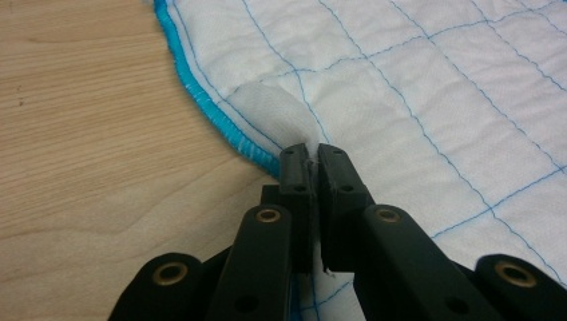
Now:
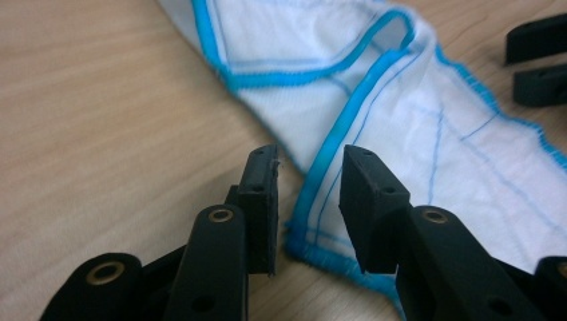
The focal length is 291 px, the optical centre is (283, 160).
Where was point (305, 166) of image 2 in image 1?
moved
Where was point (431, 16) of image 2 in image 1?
out of view
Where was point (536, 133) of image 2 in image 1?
out of view
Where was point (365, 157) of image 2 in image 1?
on the gripper
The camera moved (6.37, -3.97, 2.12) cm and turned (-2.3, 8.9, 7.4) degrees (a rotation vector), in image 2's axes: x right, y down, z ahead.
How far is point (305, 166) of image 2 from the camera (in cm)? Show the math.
Same point in image 1: it moved, so can't triangulate
Estimated depth ≈ 12.4 cm
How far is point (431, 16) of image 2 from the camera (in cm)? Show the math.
Same point in image 1: out of view, so can't triangulate
Estimated depth ≈ 21.1 cm
